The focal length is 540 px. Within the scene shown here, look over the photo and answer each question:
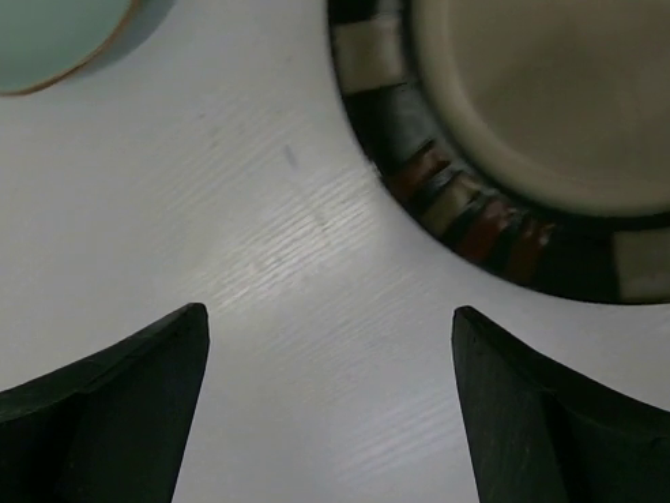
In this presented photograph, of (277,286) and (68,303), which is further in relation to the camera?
(68,303)

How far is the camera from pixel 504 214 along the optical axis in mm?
215

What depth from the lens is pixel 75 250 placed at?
0.988 ft

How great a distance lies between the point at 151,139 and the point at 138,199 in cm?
3.3

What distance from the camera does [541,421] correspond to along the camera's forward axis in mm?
81

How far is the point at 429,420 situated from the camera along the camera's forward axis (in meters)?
0.268

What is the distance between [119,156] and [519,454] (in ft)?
0.819

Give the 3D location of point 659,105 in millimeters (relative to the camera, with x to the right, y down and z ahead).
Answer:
(123, -55, 197)

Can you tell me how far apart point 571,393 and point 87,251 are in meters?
0.278

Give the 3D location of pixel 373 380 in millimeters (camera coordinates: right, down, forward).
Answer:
(20, 66, 271)

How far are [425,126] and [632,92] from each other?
79 millimetres

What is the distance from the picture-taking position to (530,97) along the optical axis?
20.8 centimetres

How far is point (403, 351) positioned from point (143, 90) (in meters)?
0.181

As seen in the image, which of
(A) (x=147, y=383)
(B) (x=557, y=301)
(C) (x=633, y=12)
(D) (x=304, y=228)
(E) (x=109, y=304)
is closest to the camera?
(A) (x=147, y=383)

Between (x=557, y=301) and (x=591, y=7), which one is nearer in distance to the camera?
(x=591, y=7)

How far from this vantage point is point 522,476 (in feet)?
0.296

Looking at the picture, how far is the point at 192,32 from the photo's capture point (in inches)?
9.82

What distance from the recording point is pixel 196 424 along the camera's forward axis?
0.310 m

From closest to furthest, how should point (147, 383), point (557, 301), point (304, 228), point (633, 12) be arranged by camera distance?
point (147, 383)
point (633, 12)
point (557, 301)
point (304, 228)

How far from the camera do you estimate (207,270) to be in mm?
281

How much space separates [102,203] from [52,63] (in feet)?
0.238

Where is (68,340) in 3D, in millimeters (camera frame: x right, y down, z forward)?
(-159, 53, 320)

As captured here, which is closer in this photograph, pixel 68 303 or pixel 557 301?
pixel 557 301
